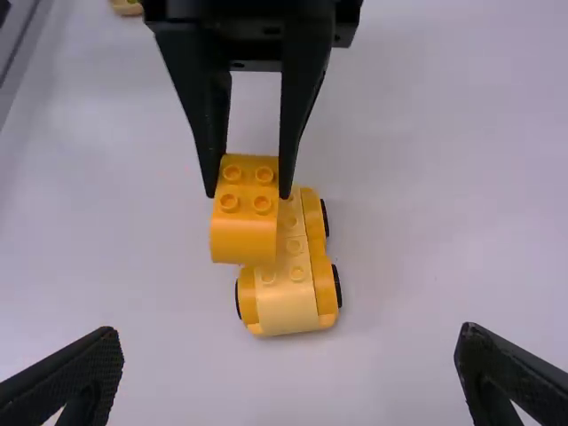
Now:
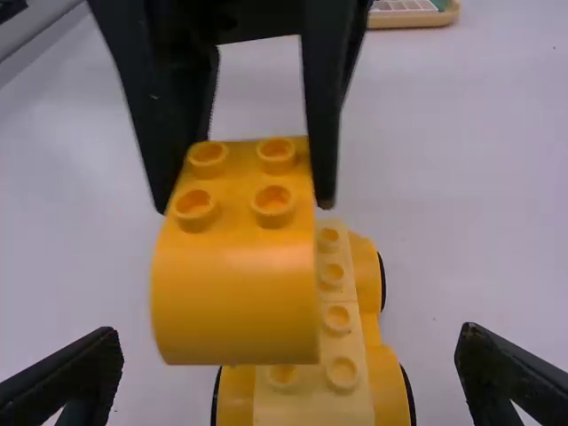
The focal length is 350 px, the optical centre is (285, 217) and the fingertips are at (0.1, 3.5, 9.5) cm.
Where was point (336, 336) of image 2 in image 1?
[293, 255]
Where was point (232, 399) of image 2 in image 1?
[244, 290]
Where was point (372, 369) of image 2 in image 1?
[314, 270]
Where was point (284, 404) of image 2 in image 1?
[270, 291]
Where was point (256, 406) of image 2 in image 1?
[257, 294]
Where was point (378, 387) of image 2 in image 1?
[317, 278]
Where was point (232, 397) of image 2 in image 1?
[244, 288]
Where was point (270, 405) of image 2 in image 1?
[263, 292]
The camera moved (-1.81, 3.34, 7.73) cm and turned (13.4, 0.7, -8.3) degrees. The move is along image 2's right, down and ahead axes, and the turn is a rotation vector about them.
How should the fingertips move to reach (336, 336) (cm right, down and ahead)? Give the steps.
In image 1: (293, 255)
Lens distortion: small
Corrected for the turn = (293, 255) rotated by (-13.4, -0.7, 8.3) degrees = (277, 342)
Disparity in x = 277 - 336 = -59 px
Pixels from centre = 277 - 285 = -8 px
Depth = (focal length * move right - pixels from centre * move ahead) / disparity = (350 * (-1.81) - (-8) * 7.73) / (-59) = (-633.5 - (-61.84)) / (-59) = -571.66 / (-59) = 9.7 cm
Right of the camera = (x - centre x) * depth / focal length = (336 - 285) * 9.7 / 350 = 1.4 cm
Down from the camera = (y - centre y) * depth / focal length = (336 - 217) * 9.7 / 350 = 3.3 cm
From the fingertips = (right, down, depth) - fingertips = (1.4, 3.3, 9.7) - (0.1, 3.5, 9.5) = (1.3, -0.2, 0.2) cm
Would closing now pinch that exact spot? yes
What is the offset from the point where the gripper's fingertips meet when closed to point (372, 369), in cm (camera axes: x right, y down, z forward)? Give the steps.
In image 1: (314, 270)
Lens distortion: small
Corrected for the turn = (314, 270) rotated by (-13.4, -0.7, 8.3) degrees = (297, 362)
Disparity in x = 297 - 372 = -75 px
Pixels from centre = 297 - 285 = 12 px
Depth = (focal length * move right - pixels from centre * move ahead) / disparity = (350 * (-1.81) - 12 * 7.73) / (-75) = (-633.5 - 92.76) / (-75) = -726.26 / (-75) = 9.7 cm
Right of the camera = (x - centre x) * depth / focal length = (372 - 285) * 9.7 / 350 = 2.4 cm
Down from the camera = (y - centre y) * depth / focal length = (369 - 217) * 9.7 / 350 = 4.2 cm
From the fingertips = (right, down, depth) - fingertips = (2.4, 4.2, 9.7) - (0.1, 3.5, 9.5) = (2.3, 0.7, 0.2) cm
Would closing now pinch that exact spot? maybe
